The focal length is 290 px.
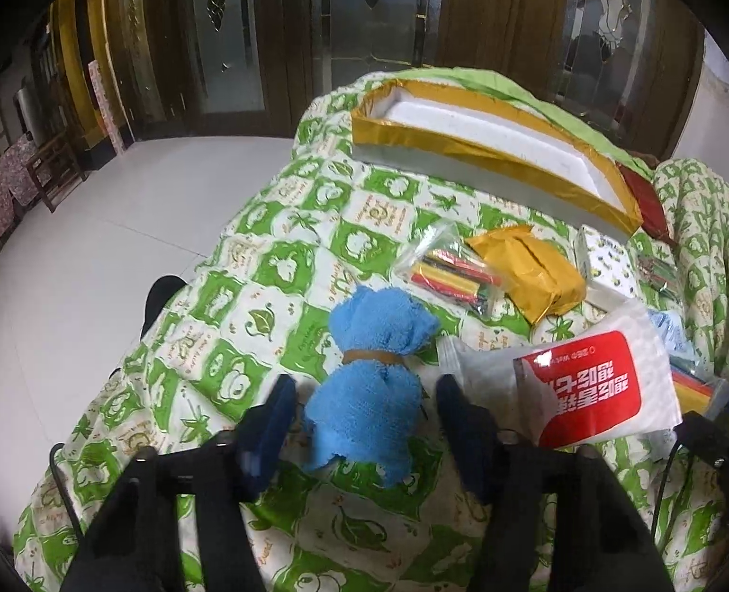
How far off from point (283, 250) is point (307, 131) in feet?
0.953

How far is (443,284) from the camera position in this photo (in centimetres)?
15.8

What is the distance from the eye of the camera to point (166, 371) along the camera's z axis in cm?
14.5

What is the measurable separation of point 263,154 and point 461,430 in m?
1.393

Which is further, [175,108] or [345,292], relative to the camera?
[175,108]

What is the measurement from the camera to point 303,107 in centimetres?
112.3

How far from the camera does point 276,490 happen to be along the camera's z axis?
3.76 inches

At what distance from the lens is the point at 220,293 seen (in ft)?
0.592

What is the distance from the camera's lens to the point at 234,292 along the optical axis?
177 millimetres

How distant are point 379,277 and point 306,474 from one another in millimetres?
115

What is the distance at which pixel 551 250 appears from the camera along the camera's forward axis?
0.531ft

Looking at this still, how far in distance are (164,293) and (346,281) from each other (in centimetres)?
39.2

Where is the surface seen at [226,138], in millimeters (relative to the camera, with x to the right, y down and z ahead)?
(-772, -885, 1324)

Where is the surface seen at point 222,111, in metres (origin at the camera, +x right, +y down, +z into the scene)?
(-0.793, -1.037, 1.247)

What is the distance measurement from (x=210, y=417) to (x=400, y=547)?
103 millimetres

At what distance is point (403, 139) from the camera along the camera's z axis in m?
0.208

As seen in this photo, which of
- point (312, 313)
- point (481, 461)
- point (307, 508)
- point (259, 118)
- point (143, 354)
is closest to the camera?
point (481, 461)

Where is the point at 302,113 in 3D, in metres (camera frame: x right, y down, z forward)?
(-0.288, -0.856, 1.150)

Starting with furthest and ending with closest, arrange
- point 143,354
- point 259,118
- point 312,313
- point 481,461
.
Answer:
point 259,118
point 143,354
point 312,313
point 481,461

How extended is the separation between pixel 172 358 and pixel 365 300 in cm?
13.2

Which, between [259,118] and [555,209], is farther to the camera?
[259,118]

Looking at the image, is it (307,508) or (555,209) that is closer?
(307,508)

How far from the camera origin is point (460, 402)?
0.303 feet
